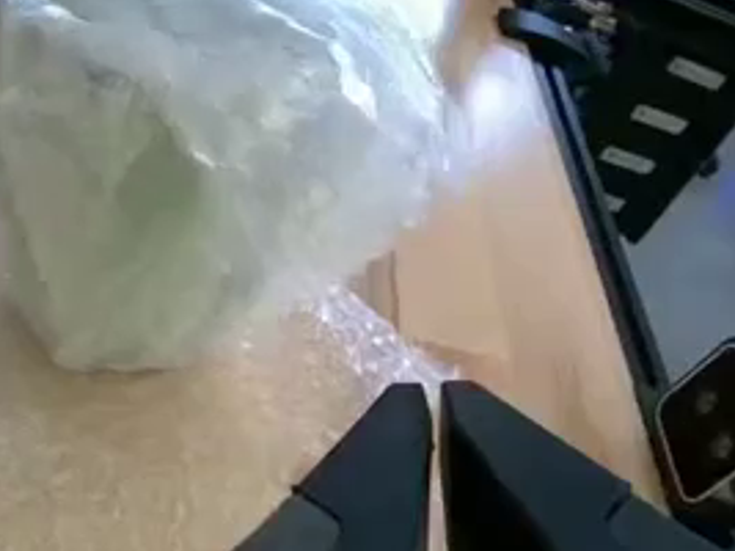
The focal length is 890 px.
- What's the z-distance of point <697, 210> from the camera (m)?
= 2.251
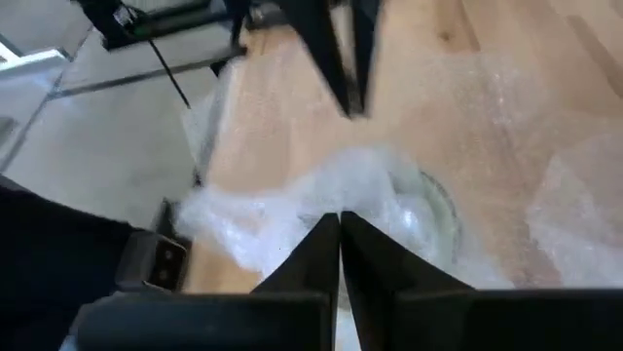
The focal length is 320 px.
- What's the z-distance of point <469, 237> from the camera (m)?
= 0.246
